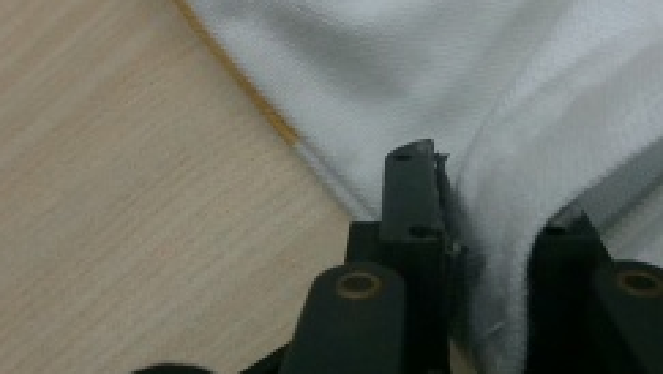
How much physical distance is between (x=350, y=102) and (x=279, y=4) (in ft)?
0.073

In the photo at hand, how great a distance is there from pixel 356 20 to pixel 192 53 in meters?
0.046

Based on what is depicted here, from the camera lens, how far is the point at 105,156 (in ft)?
0.446

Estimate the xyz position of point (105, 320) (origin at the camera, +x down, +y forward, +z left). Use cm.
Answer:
(2.8, 13.3, 4.6)

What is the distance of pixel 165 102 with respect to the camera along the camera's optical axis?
0.134 m

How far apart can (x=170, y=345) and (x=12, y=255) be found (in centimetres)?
4.0

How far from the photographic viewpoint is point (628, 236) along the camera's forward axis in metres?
0.091

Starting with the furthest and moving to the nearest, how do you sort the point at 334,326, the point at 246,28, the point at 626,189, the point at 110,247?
1. the point at 110,247
2. the point at 246,28
3. the point at 626,189
4. the point at 334,326

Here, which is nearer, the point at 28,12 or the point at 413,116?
the point at 413,116

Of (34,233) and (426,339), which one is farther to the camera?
(34,233)

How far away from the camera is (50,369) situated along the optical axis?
134 millimetres

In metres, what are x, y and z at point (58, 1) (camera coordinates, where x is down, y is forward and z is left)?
(-0.042, 0.141, 0.061)

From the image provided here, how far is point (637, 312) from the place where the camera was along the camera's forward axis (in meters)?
0.062

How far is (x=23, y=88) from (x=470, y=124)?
0.331ft

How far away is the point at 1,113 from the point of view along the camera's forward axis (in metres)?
0.142

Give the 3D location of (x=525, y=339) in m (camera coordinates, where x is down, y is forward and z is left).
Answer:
(0.021, 0.078, -0.026)

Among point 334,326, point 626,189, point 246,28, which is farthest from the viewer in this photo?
point 246,28

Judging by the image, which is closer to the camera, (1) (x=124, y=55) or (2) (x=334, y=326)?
(2) (x=334, y=326)

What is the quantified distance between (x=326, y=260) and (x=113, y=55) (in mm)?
66

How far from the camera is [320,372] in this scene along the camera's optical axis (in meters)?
0.059

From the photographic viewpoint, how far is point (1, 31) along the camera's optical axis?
144 mm

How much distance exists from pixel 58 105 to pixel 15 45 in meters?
0.018

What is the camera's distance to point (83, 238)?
0.135 meters
